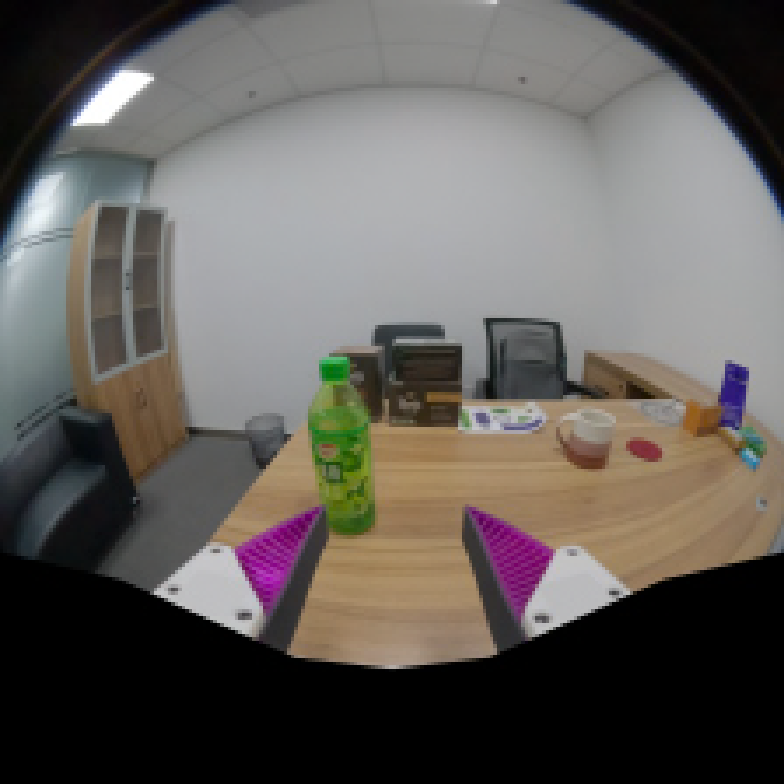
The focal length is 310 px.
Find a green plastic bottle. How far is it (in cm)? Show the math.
Location: (337, 421)
Edges: (314, 447), (370, 444)
Span in pixels = sqrt((370 - 314)^2 + (447 - 444)^2) = 56 px
Physical span ≈ 5.6 cm
Depth = focal length * physical span / span in pixels = 310 * 5.6 / 56 = 31.0 cm
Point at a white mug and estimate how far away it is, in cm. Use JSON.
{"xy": [589, 446], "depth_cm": 40.9}
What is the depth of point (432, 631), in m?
0.198
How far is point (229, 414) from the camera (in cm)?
211.7
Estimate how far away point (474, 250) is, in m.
1.639
